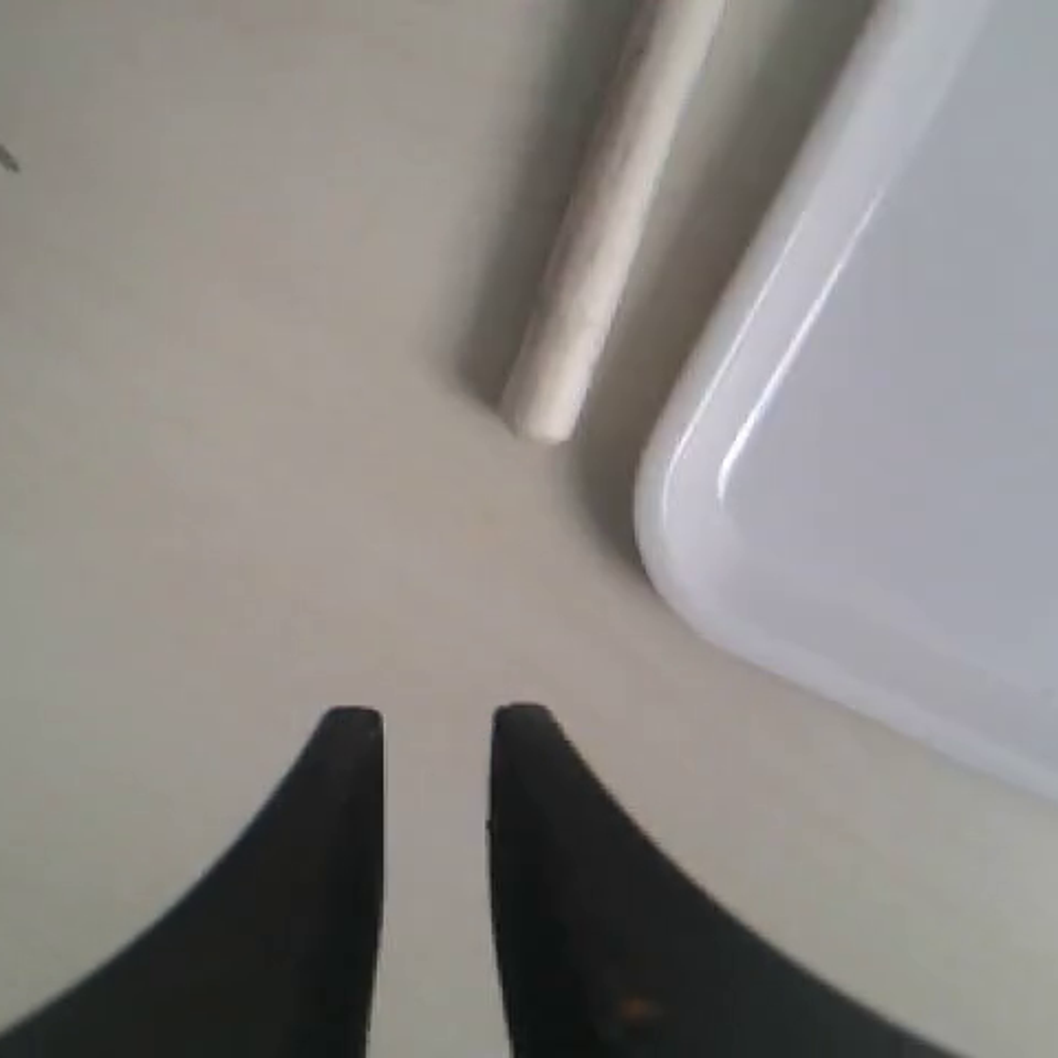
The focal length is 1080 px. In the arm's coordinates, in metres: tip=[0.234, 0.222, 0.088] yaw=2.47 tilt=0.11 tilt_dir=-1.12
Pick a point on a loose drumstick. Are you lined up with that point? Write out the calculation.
Loose drumstick: pixel (609, 219)
Going straight down, the gripper lands at: (482, 498)
Offset right in the picture ~ 0.021 m
Offset up in the picture ~ 0.055 m
Picture right, in the arm's axes = (cos(yaw), sin(yaw)) = (cos(2.47), sin(2.47)) = (-0.783, 0.622)
Picture up, in the arm's axes = (-sin(yaw), cos(yaw)) = (-0.622, -0.783)
Move = offset right * picture right + offset up * picture up = 0.021 * (-0.783, 0.622) + 0.055 * (-0.622, -0.783) = (-0.051, -0.030) m
Goal = tip + move = (0.234, 0.222) + (-0.051, -0.030) = (0.183, 0.192) m
Length of the move = sqrt((-0.051)**2 + (-0.030)**2) = 0.059 m
Lined up (within 0.02 m)? 0.059 >= 0.02, so no
